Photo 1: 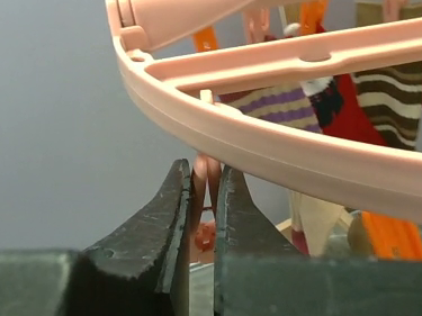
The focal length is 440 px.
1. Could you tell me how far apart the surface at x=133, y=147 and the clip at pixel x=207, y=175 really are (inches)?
17.1 in
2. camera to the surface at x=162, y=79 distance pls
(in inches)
5.8 in
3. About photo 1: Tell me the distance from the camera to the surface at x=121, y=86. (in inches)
19.6 in
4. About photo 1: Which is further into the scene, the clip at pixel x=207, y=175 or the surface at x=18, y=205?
the surface at x=18, y=205
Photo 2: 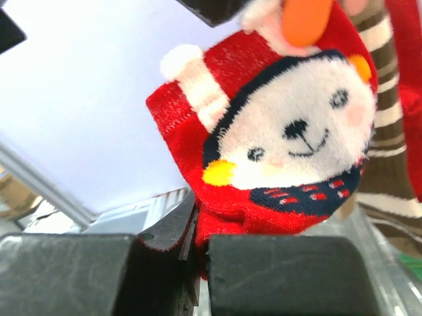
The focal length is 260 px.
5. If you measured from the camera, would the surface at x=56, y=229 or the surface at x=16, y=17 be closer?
the surface at x=16, y=17
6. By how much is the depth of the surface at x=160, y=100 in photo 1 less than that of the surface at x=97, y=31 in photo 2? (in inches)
10.7 in
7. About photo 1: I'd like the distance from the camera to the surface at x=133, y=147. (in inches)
21.9 in
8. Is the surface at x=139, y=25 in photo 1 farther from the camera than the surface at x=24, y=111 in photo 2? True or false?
false
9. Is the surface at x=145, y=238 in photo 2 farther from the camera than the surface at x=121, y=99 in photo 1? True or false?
false
